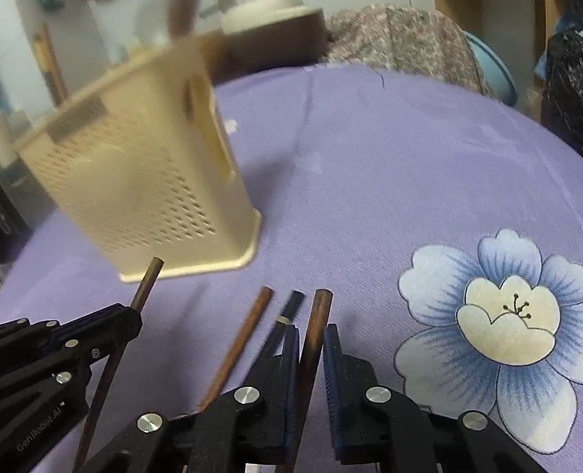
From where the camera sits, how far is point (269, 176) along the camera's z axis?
0.299 m

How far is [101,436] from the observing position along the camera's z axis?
14.8cm

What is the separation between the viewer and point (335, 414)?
0.231ft

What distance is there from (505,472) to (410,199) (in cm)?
20.5

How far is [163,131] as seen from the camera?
0.490ft

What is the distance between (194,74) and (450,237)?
0.624ft

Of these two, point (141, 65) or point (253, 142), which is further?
point (253, 142)

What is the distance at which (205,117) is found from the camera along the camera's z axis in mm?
178

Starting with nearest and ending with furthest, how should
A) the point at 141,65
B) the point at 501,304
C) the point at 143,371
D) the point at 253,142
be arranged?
the point at 141,65, the point at 501,304, the point at 143,371, the point at 253,142

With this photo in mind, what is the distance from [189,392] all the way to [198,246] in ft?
0.325

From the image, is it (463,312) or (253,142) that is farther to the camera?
(253,142)

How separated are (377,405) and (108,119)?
0.579ft

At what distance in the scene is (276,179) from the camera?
29.2cm

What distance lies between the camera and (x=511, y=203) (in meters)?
0.193

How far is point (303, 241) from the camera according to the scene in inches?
8.86

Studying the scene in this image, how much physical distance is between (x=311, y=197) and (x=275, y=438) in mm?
212

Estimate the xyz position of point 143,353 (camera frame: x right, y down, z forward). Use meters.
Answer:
(-0.104, 0.079, 0.191)

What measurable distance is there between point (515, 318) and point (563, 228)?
3.60 inches

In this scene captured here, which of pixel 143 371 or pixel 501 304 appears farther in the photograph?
pixel 143 371

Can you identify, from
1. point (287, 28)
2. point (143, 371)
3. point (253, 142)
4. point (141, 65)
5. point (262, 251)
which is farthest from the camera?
point (287, 28)

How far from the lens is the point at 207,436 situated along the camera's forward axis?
58 mm

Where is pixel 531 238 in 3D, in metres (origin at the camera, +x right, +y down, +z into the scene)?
(0.161, -0.001, 0.168)

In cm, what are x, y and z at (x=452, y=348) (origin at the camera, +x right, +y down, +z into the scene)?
(8.3, 5.8, 14.0)
